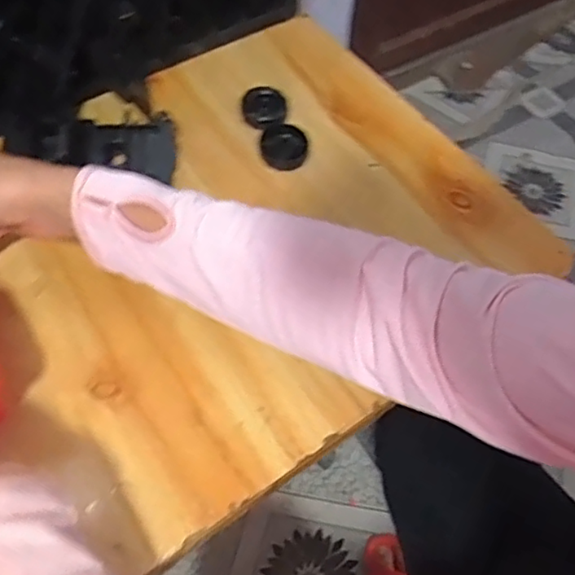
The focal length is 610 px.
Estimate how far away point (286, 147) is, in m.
0.559
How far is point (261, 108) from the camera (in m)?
0.571
